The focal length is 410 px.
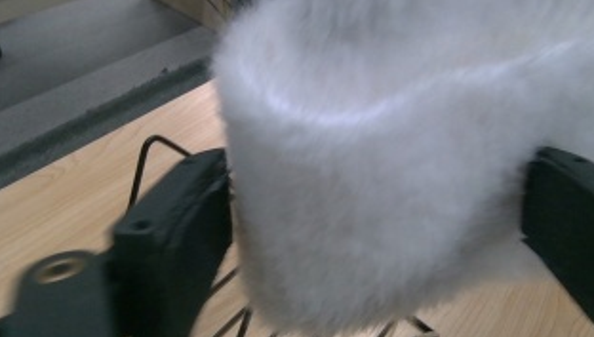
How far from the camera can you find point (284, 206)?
0.344 ft

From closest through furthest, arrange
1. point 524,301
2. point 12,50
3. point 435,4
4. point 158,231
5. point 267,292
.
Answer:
point 158,231
point 435,4
point 267,292
point 524,301
point 12,50

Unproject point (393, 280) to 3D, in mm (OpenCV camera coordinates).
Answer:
(27, 31, 112)

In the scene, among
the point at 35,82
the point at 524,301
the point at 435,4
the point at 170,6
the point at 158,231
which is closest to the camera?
the point at 158,231

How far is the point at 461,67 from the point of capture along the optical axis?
0.085 metres

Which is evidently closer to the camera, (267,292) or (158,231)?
(158,231)

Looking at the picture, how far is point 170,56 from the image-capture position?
1631 mm

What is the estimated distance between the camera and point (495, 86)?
0.269 feet

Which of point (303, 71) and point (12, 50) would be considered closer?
point (303, 71)

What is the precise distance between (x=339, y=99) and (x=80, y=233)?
14.08 inches

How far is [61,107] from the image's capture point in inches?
56.02

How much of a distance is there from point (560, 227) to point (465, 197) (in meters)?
0.019

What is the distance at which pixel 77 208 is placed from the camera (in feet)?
1.331

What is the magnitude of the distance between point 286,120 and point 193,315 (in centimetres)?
4.5

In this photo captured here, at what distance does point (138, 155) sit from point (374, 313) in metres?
0.388

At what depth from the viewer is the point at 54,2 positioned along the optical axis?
1.249m

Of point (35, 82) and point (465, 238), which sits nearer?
point (465, 238)

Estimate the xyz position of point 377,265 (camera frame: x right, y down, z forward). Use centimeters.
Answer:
(2.2, 2.6, 11.0)

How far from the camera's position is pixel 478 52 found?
8.5 cm

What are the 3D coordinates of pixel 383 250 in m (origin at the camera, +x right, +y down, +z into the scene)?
(0.023, 0.022, 0.109)

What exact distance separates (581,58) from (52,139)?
1.498m

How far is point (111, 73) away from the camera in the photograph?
1.553 meters

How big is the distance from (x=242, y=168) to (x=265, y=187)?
12 mm
